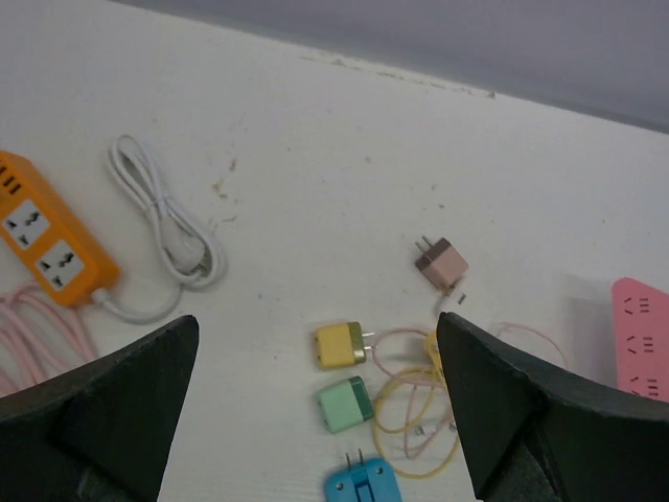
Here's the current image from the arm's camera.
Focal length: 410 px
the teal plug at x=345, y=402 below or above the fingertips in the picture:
below
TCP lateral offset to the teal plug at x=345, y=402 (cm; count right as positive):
1.3
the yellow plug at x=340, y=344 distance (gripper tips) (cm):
25.5
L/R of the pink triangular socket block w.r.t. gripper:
right
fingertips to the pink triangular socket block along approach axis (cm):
16.2
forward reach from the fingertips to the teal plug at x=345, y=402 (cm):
6.9
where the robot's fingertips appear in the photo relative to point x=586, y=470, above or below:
above
